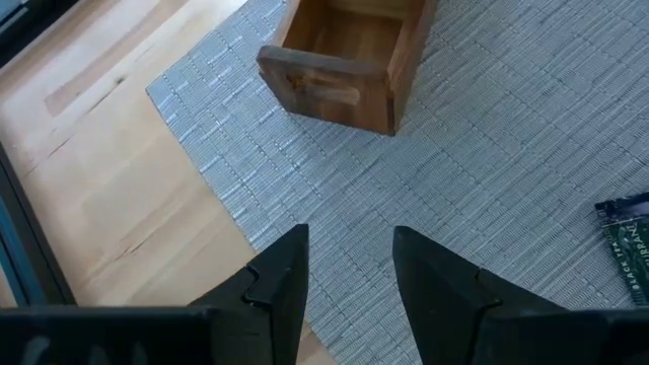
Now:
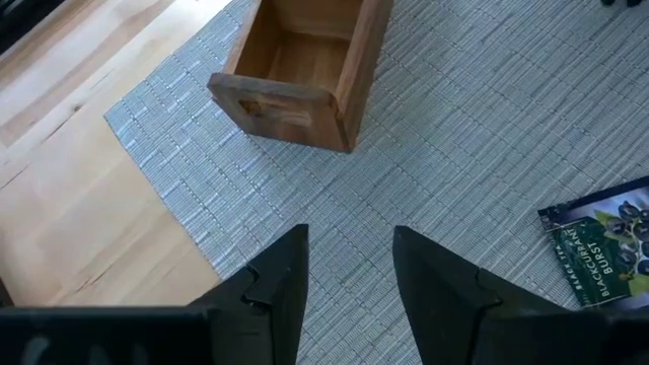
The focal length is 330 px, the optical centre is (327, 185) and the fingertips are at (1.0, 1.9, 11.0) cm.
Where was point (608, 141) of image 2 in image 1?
out of view
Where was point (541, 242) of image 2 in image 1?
[594, 238]
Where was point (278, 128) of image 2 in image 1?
[321, 106]
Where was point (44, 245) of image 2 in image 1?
[88, 212]
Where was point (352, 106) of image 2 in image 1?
[402, 86]
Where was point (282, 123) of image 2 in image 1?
[327, 101]
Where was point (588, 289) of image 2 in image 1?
[646, 290]
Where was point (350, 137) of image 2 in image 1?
[396, 118]
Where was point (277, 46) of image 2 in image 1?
[322, 23]
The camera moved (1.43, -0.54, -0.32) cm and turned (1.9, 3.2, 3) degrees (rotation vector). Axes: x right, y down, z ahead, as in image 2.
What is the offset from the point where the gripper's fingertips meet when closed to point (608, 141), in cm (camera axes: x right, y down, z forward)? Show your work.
Match in image 1: out of view, so can't triangulate
Estimated depth ≈ 19.4 cm
Right of the camera ≈ 16.8 cm
Down from the camera ≈ -2.6 cm
Offset = (right, down, depth) - fingertips = (16.8, -2.6, 19.4) - (1.0, 1.9, 11.0) = (15.8, -4.5, 8.4) cm
Would the fingertips close on that exact spot? no
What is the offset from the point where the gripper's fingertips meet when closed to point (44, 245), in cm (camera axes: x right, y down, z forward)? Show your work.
Match in image 1: (88, 212)
Lens distortion: small
With the camera's turn undone = (88, 212) rotated by (-1.9, -3.2, -3) degrees = (60, 238)
Shift in x = 60 - 44 = 16 px
Pixels from centre = 60 - 327 = -267 px
Depth = (focal length · move right - pixels from centre · move ahead) / shift = (330 · 1.43 - (-267) · (-0.32)) / 16 = (471.9 - 85.44) / 16 = 386.46 / 16 = 24.2 cm
Right of the camera ≈ -21.1 cm
Down from the camera ≈ 4.5 cm
Offset = (right, down, depth) - fingertips = (-21.1, 4.5, 24.2) - (1.0, 1.9, 11.0) = (-22.1, 2.6, 13.2) cm
Would the fingertips close on that exact spot? no
